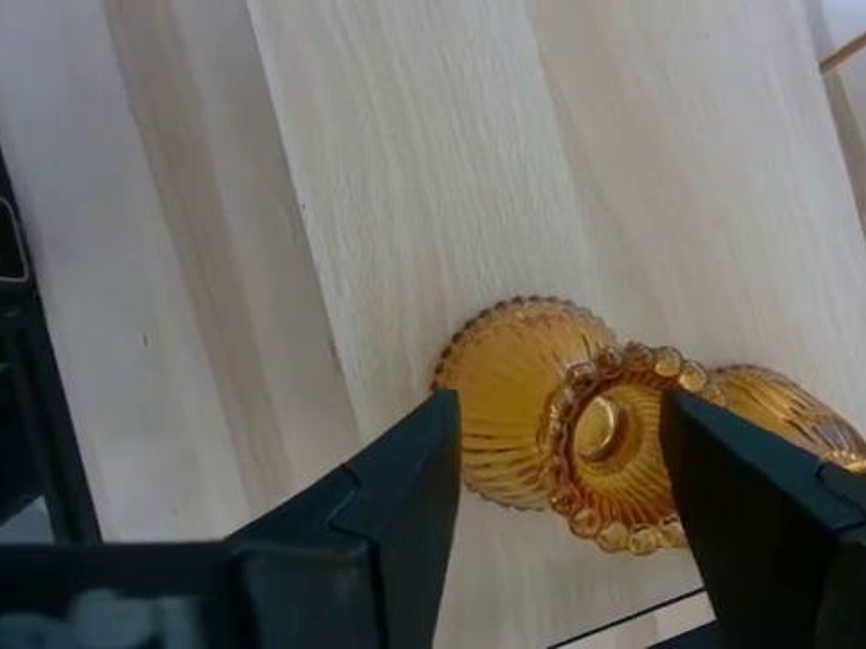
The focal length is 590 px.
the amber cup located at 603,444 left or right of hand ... right
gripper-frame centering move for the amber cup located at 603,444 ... right: 0.4 in, down: 1.0 in
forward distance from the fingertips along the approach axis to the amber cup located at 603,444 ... 1.2 in
